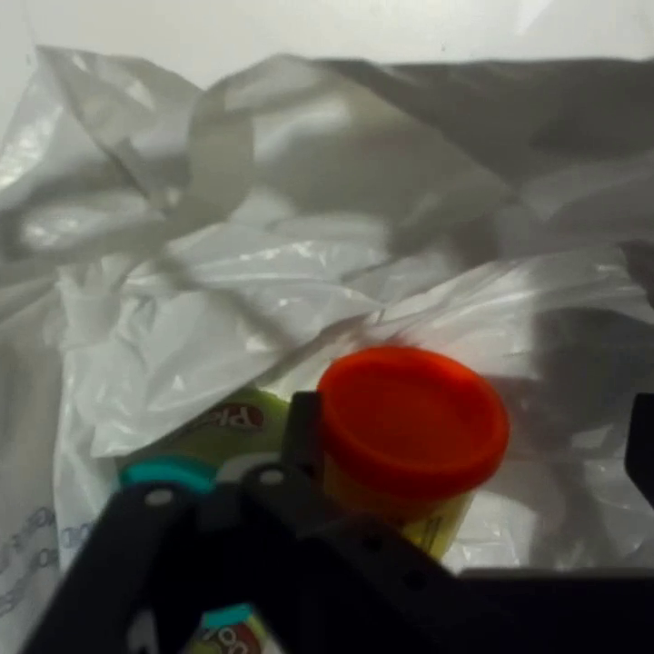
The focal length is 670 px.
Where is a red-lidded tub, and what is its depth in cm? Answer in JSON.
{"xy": [413, 427], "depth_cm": 16.6}
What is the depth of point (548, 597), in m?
0.09
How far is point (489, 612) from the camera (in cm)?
7.8
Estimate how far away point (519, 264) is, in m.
0.17
